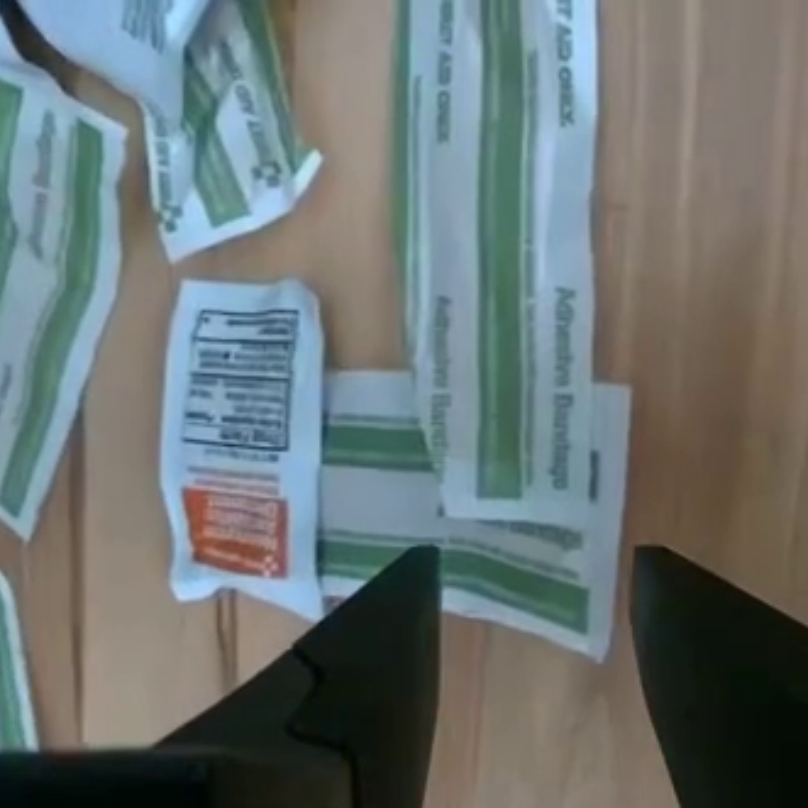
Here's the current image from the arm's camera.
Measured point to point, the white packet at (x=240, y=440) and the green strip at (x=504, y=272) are 6 cm apart.
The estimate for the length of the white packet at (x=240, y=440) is 6 cm.
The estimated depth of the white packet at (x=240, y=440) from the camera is 14 cm.
